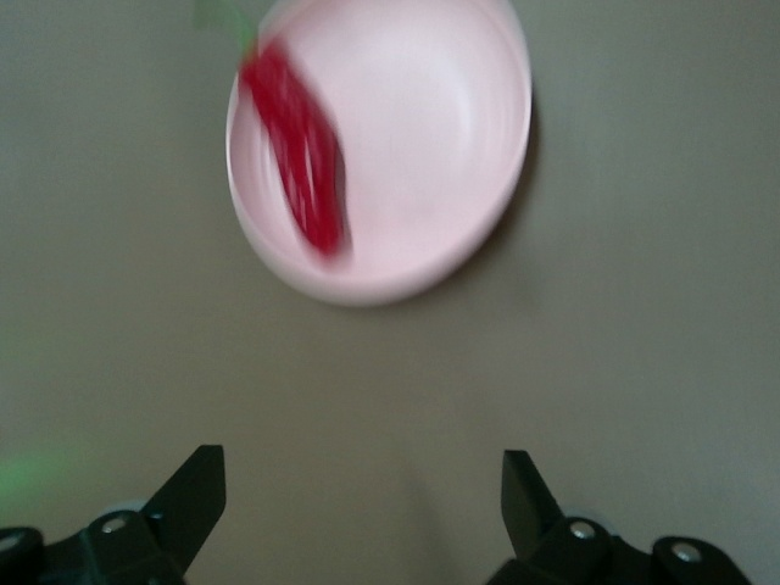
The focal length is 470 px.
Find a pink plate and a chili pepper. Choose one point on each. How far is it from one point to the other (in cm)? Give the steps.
Pink plate: pixel (421, 82), depth ≈ 28.6 cm
Chili pepper: pixel (305, 143), depth ≈ 30.0 cm
Offset across the image ≈ 8.0 cm
Depth offset = 30.0 - 28.6 = 1.4 cm
Total distance = √(offset across the image² + depth offset²) = √(8.0² + 1.4²) = 8.1 cm
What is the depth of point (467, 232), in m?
0.274
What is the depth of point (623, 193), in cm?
24.8
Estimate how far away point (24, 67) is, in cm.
43.5
